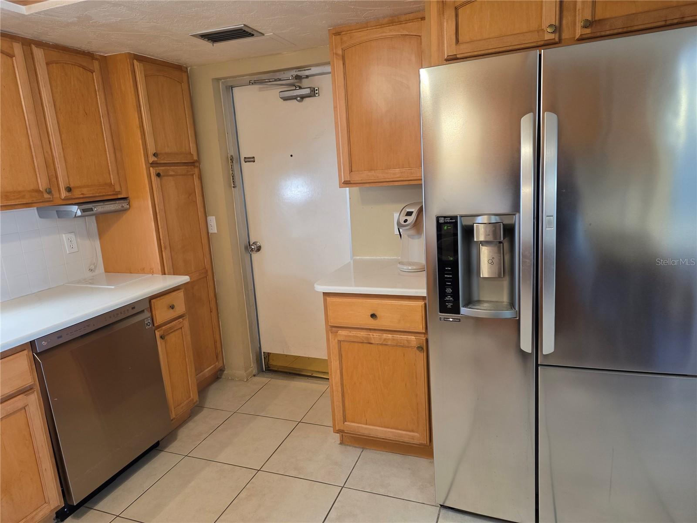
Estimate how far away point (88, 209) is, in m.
2.570
